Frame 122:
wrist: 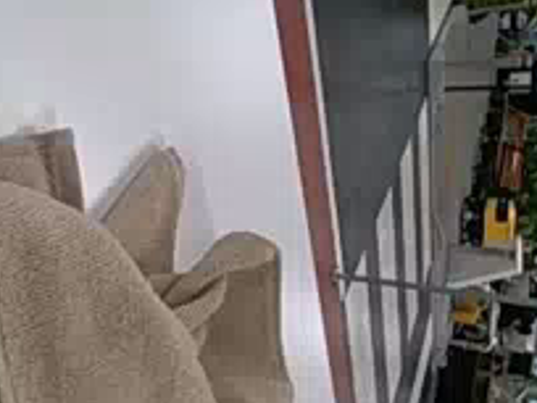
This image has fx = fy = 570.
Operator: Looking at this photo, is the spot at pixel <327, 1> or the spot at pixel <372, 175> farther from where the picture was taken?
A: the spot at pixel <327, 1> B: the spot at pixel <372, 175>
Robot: B
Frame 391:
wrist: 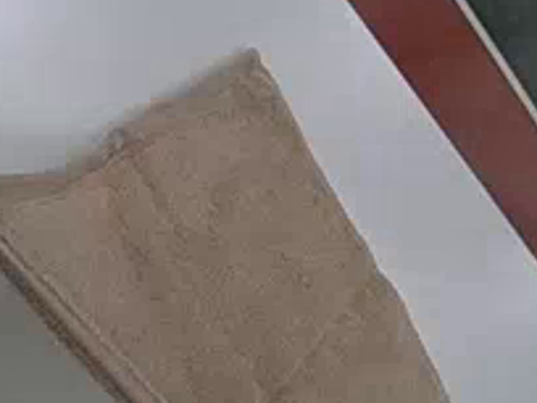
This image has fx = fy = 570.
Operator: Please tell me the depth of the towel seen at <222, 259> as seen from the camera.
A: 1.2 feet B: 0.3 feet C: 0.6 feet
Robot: A
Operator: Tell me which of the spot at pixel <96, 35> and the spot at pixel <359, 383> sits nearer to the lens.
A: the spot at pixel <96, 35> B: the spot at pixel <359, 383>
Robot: A
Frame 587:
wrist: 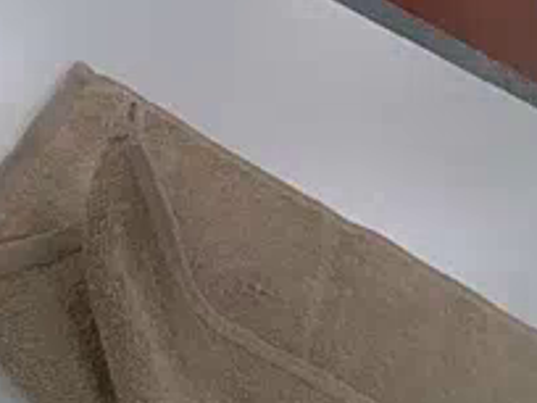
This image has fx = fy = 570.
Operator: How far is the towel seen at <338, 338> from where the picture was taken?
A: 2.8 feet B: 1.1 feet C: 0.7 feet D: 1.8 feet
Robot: B
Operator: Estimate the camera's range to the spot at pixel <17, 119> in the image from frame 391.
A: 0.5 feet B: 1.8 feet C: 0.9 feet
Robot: C
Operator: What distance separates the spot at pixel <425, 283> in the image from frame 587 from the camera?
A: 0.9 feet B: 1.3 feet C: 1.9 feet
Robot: B
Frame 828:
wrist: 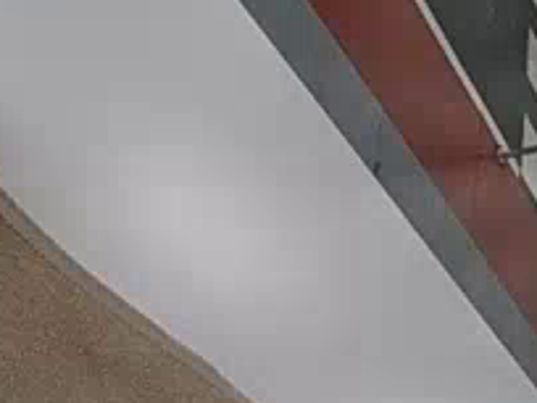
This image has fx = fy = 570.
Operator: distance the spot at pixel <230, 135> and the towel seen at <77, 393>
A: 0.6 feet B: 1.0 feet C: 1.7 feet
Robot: A
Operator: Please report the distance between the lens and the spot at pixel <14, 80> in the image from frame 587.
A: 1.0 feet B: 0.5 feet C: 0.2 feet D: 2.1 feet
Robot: A
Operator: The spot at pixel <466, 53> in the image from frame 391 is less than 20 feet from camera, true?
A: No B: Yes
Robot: B
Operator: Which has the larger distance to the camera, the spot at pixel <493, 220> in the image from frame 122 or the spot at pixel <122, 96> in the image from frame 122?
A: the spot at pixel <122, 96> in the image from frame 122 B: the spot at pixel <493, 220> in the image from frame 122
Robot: B
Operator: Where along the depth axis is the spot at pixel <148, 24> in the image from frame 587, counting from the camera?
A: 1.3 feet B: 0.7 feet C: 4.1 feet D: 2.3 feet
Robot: A
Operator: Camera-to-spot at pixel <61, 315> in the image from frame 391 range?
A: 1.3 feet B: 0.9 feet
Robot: B
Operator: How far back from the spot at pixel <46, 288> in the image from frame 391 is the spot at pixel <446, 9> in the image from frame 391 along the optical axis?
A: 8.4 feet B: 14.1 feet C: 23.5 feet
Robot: A
